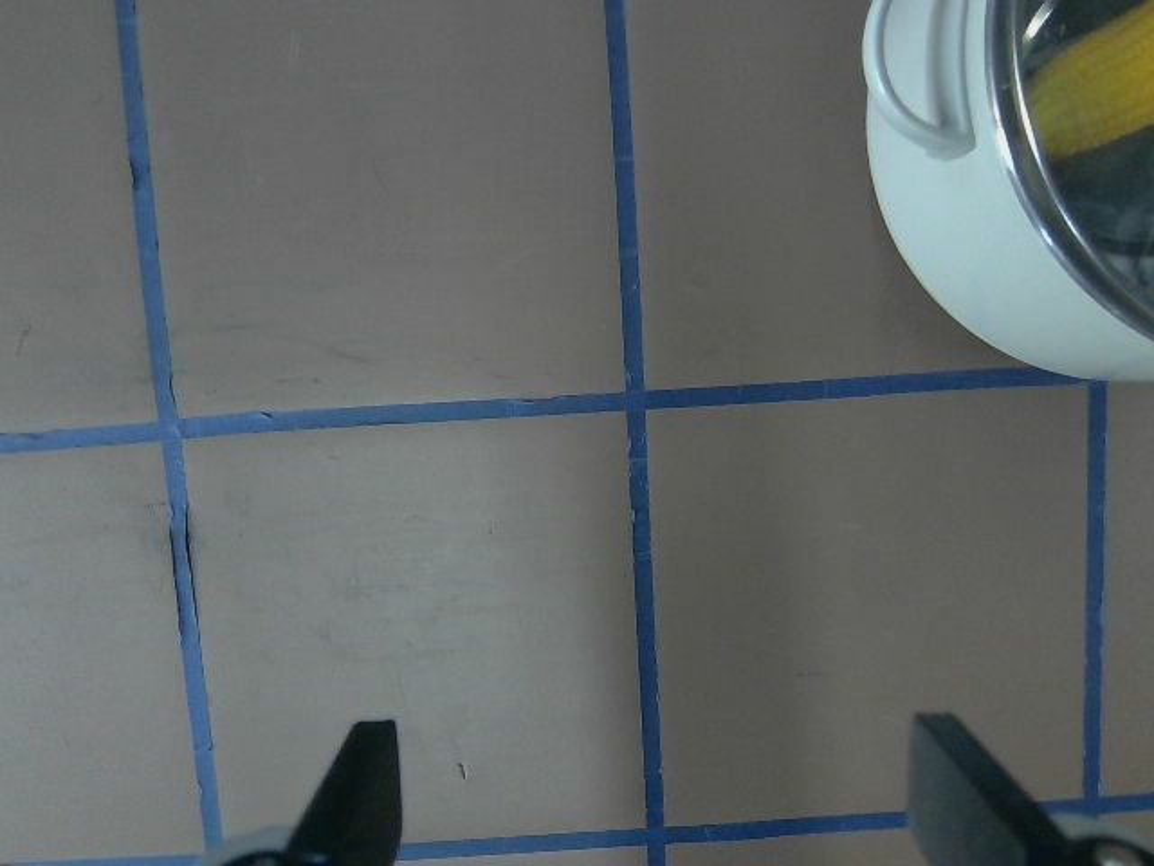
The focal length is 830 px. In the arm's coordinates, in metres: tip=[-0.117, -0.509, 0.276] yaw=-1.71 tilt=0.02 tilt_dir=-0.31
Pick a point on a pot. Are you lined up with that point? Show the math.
Pot: at (1023, 226)
Going straight down, the gripper lands at: (604, 498)
Gap right in the picture ≈ 0.144 m
Gap up in the picture ≈ 0.118 m
Picture right, in the arm's axes = (cos(yaw), sin(yaw)) = (cos(-1.71), sin(-1.71)) = (-0.139, -0.990)
Picture up, in the arm's axes = (-sin(yaw), cos(yaw)) = (0.990, -0.139)
Move = gap right × picture right + gap up × picture up = 0.144 × (-0.139, -0.990) + 0.118 × (0.990, -0.139) = (0.097, -0.159) m
New position = tip + move = (-0.117, -0.509) + (0.097, -0.159) = (-0.020, -0.668) m
Length of the move = √(0.097² + (-0.159)²) = 0.186 m
Lined up (within 0.02 m)? 0.186 ≥ 0.02, so no
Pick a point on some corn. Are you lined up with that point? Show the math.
Corn: at (1091, 98)
Going straight down, the gripper lands at: (604, 498)
Gap right in the picture ≈ 0.192 m
Gap up in the picture ≈ 0.174 m
Picture right, in the arm's axes = (cos(yaw), sin(yaw)) = (cos(-1.71), sin(-1.71)) = (-0.139, -0.990)
Picture up, in the arm's axes = (-sin(yaw), cos(yaw)) = (0.990, -0.139)
Move = gap right × picture right + gap up × picture up = 0.192 × (-0.139, -0.990) + 0.174 × (0.990, -0.139) = (0.146, -0.214) m
New position = tip + move = (-0.117, -0.509) + (0.146, -0.214) = (0.029, -0.723) m
Length of the move = √(0.146² + (-0.214)²) = 0.259 m
Lined up (within 0.02 m)? 0.259 ≥ 0.02, so no
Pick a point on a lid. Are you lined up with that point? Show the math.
Lid: at (1071, 62)
Going straight down, the gripper lands at: (604, 498)
Gap right in the picture ≈ 0.188 m
Gap up in the picture ≈ 0.191 m
Picture right, in the arm's axes = (cos(yaw), sin(yaw)) = (cos(-1.71), sin(-1.71)) = (-0.139, -0.990)
Picture up, in the arm's axes = (-sin(yaw), cos(yaw)) = (0.990, -0.139)
Move = gap right × picture right + gap up × picture up = 0.188 × (-0.139, -0.990) + 0.191 × (0.990, -0.139) = (0.163, -0.213) m
New position = tip + move = (-0.117, -0.509) + (0.163, -0.213) = (0.046, -0.722) m
Length of the move = √(0.163² + (-0.213)²) = 0.268 m
Lined up (within 0.02 m)? 0.268 ≥ 0.02, so no
